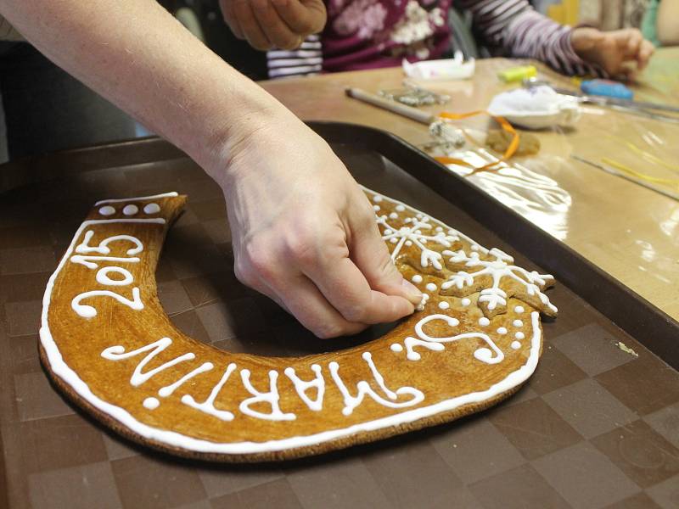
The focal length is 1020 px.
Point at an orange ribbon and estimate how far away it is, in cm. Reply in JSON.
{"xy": [489, 165], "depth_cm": 83.4}
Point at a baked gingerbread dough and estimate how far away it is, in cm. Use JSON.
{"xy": [286, 393], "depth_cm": 54.7}
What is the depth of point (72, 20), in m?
0.580
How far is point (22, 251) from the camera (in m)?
0.669
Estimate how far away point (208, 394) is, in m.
0.544
